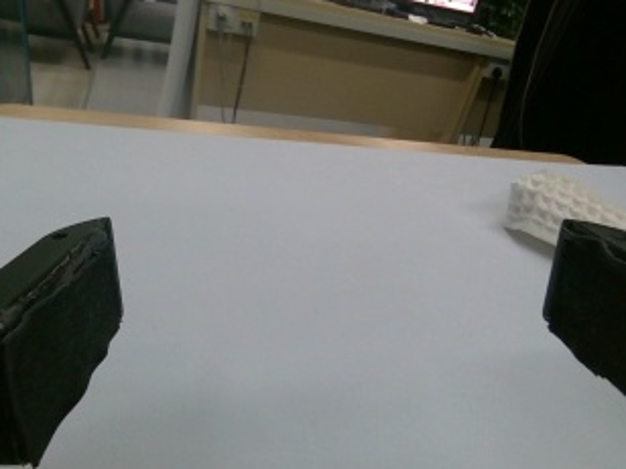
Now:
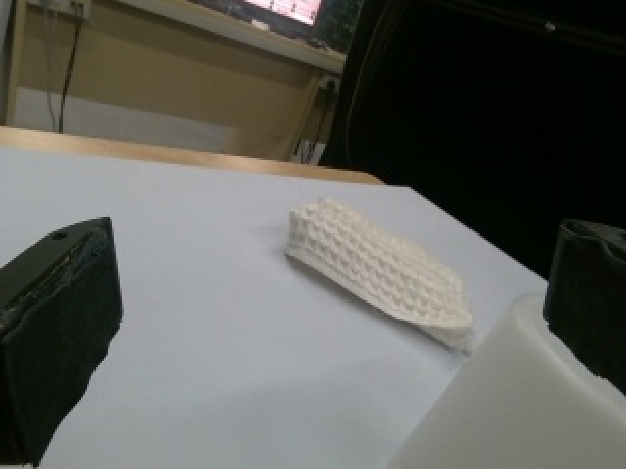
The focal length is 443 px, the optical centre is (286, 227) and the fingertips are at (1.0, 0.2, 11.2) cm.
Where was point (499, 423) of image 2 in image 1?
out of view
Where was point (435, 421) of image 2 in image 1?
out of view
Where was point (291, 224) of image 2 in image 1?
[513, 196]
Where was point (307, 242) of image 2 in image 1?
[536, 214]
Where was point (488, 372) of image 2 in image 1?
out of view
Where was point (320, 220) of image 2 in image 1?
[549, 190]
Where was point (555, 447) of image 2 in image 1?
out of view
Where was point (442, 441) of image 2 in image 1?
out of view
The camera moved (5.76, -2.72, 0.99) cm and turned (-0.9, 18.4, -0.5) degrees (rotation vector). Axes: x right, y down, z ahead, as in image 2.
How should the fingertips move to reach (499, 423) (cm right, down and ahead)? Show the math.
Match in image 1: out of view, so can't triangulate
Depth ≈ 15.7 cm
Right of the camera = (x - centre x) * depth / focal length = (499 - 286) * 15.7 / 443 = 7.5 cm
Down from the camera = (y - centre y) * depth / focal length = (423 - 227) * 15.7 / 443 = 6.9 cm
Offset = (right, down, depth) - fingertips = (7.5, 6.9, 15.7) - (1.0, 0.2, 11.2) = (6.5, 6.7, 4.5) cm
If I closed now, would that point be between the fingertips? no
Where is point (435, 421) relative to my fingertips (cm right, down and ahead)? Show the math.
Match in image 1: out of view, so can't triangulate
Depth ≈ 18.5 cm
Right of the camera = (x - centre x) * depth / focal length = (435 - 286) * 18.5 / 443 = 6.2 cm
Down from the camera = (y - centre y) * depth / focal length = (421 - 227) * 18.5 / 443 = 8.1 cm
Offset = (right, down, depth) - fingertips = (6.2, 8.1, 18.5) - (1.0, 0.2, 11.2) = (5.2, 7.9, 7.3) cm
If I closed now, would that point be between the fingertips? no
